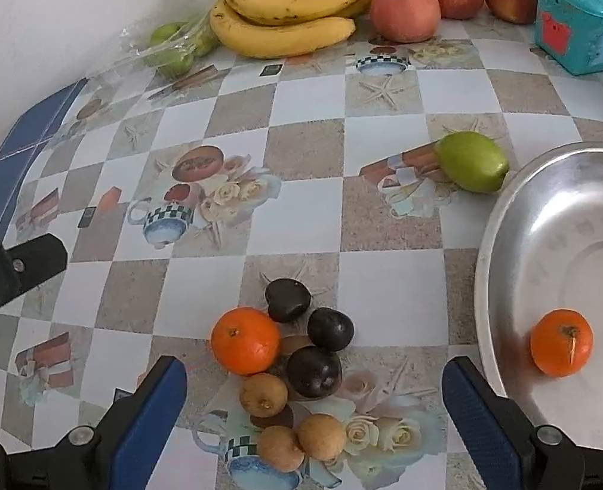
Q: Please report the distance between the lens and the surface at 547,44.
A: 10.4 inches
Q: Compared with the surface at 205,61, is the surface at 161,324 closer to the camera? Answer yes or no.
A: yes
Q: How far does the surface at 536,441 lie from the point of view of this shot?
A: 2.5 inches
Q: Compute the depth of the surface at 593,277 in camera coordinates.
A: 7.0 inches
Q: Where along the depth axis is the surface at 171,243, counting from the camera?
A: 10.9 inches
